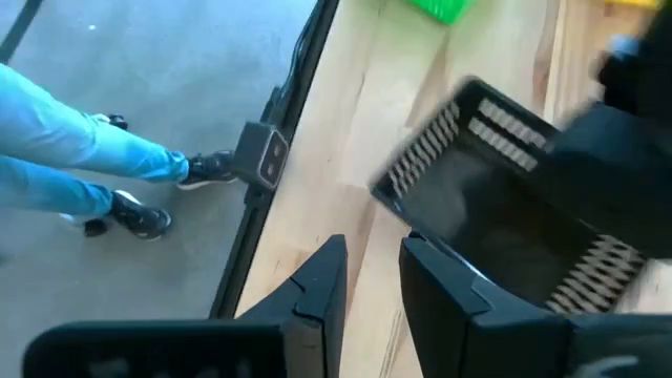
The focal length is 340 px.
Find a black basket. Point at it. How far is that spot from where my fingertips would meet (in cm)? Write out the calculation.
Where the fingertips would meet: pixel (376, 248), depth ~ 10.9 cm
Black basket: pixel (456, 184), depth ~ 31.1 cm
Ahead = object depth - fingertip depth = 31.1 - 10.9 = 20.2 cm
Right of the fingertips ~ 9.2 cm
Down from the fingertips ~ -2.4 cm
Total distance = sqrt(ahead**2 + right**2 + down**2) = sqrt(20.2**2 + 9.2**2 + (-2.4)**2) = 22.3 cm
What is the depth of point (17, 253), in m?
1.141
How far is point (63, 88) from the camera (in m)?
1.273
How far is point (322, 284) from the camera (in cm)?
7.2
